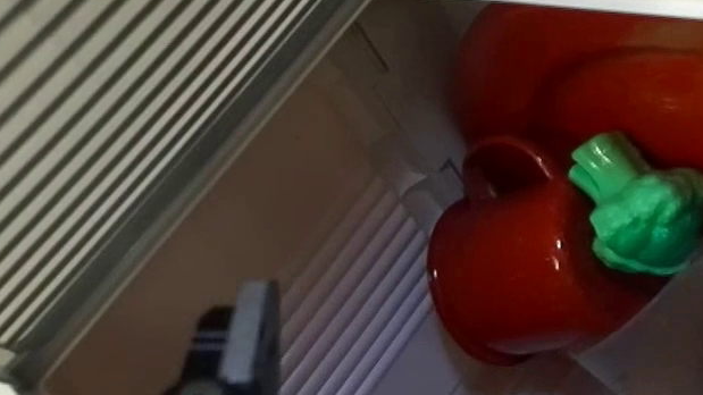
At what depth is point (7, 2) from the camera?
0.560 ft

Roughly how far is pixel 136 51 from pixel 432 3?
173 millimetres

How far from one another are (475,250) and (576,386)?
15.2 centimetres

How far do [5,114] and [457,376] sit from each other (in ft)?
1.190

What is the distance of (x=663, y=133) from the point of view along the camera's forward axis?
0.333 m

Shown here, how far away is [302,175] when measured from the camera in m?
0.377

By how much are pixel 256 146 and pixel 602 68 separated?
14.1 centimetres

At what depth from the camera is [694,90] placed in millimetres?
300

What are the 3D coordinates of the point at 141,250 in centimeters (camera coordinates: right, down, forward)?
(-7.8, 2.0, 30.7)

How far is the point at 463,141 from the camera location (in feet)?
1.376

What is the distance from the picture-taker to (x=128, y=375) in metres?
0.321

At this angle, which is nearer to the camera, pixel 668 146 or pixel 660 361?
pixel 660 361

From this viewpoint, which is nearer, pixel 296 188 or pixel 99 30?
pixel 99 30

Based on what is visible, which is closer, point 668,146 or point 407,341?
point 668,146

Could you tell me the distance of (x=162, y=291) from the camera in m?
0.329

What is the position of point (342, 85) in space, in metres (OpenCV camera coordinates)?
(-0.004, -0.050, 0.371)

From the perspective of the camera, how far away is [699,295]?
0.151 meters
